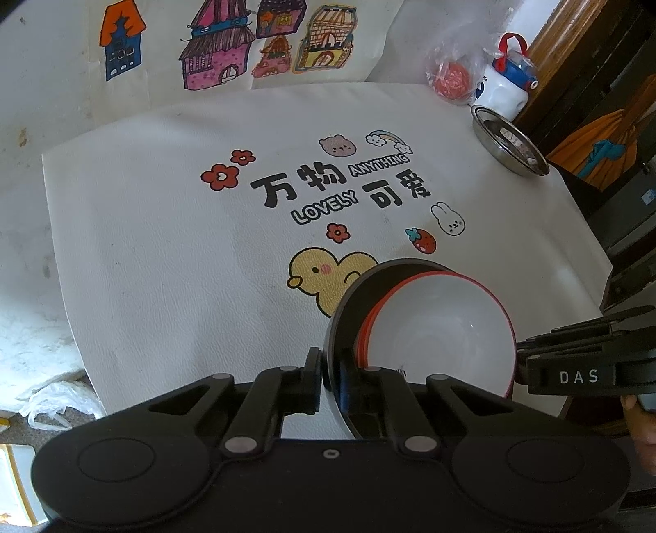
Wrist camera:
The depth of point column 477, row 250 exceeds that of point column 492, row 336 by 135 mm.
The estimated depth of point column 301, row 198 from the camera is 245 mm.
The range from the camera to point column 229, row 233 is 211 mm.
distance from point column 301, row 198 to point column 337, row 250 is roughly 55 mm
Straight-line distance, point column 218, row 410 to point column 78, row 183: 244 mm.
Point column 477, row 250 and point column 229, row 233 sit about 233 mm from each other.
